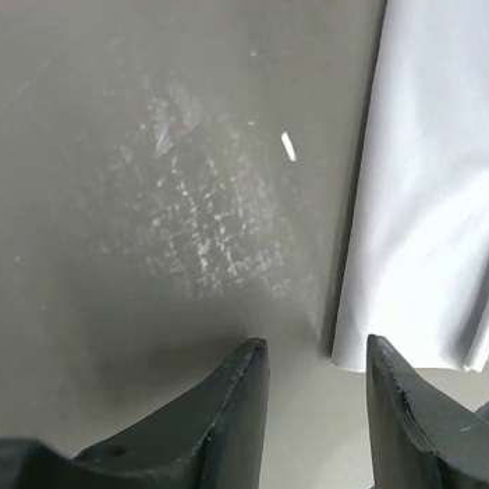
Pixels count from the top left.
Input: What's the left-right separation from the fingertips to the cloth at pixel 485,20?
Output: Should be 5.5 centimeters right.
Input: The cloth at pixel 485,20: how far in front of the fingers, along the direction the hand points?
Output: It's 9.6 centimeters.
